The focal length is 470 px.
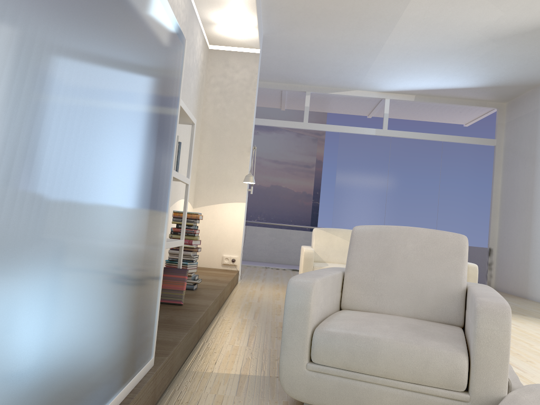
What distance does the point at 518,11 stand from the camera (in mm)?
5508

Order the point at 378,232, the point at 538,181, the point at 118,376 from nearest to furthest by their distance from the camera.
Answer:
the point at 118,376 < the point at 378,232 < the point at 538,181

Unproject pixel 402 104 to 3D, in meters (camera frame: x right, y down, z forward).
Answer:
(2.67, -1.98, 9.46)

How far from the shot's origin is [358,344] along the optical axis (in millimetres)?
1958

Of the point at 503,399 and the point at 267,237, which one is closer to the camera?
the point at 503,399

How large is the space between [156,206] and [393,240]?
1389mm

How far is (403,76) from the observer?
317 inches

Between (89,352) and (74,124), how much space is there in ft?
1.98

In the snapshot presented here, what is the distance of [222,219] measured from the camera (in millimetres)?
6381

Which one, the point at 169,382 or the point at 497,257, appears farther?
the point at 497,257

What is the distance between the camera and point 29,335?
35.7 inches

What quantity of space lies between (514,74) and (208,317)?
666cm

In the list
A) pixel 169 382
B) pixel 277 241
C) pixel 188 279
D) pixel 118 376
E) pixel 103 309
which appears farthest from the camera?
pixel 277 241

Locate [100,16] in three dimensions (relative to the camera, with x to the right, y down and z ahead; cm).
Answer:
(-40, -44, 111)

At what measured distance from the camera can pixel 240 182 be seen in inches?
252

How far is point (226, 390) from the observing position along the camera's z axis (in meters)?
2.21

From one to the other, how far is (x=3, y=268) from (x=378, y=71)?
787cm

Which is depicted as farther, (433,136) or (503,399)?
(433,136)

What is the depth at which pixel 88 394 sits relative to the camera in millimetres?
1251

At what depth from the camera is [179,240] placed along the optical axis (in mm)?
3383

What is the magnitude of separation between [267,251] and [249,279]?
3174 millimetres

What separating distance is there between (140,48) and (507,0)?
5.27m

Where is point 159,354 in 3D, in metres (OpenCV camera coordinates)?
(-0.50, 0.69, 2.14)
